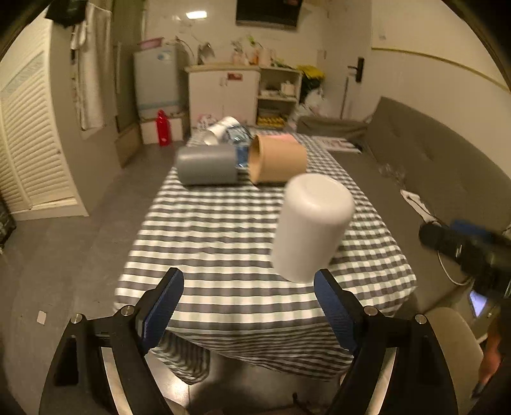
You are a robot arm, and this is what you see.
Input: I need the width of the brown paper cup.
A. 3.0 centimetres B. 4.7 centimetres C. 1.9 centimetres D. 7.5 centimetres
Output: D.
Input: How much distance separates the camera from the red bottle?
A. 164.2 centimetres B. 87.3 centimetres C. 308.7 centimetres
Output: A.
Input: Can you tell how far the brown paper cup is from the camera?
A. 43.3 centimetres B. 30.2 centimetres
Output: B.
